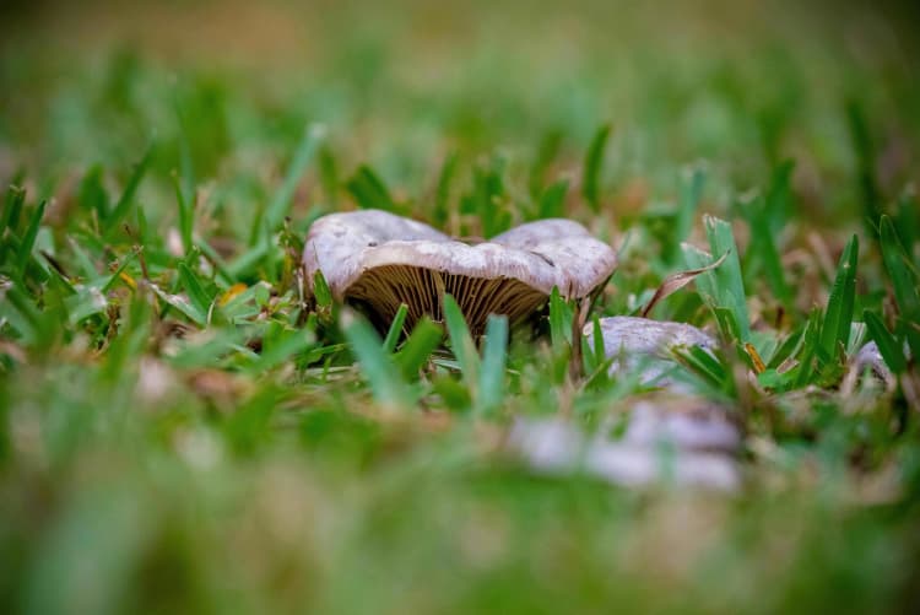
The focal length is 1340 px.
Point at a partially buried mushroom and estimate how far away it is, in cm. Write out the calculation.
Location: (453, 266)
Edge pixels: (303, 259), (612, 271)
Apparent span = sqrt((612 - 303)^2 + (271 - 259)^2) = 309 px
Real span: about 7.9 cm
Depth = focal length * real span / apparent span = 1340 * 7.9 / 309 = 34.3 cm
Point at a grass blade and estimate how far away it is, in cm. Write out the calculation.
Location: (728, 274)
Edge pixels: (713, 216), (743, 340)
Apparent span = sqrt((743 - 713)^2 + (340 - 216)^2) = 128 px
Real span: about 3.6 cm
Depth = focal length * real span / apparent span = 1340 * 3.6 / 128 = 37.7 cm
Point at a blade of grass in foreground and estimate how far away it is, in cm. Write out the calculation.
Location: (840, 302)
Edge pixels: (829, 359), (854, 235)
Apparent span = sqrt((854 - 829)^2 + (359 - 235)^2) = 126 px
Real span: about 3.4 cm
Depth = focal length * real span / apparent span = 1340 * 3.4 / 126 = 36.2 cm
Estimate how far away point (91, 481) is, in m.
0.257
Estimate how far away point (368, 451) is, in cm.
28.6
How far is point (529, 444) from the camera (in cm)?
28.5
